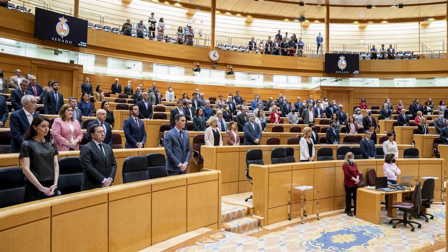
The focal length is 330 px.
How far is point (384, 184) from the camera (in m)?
6.047
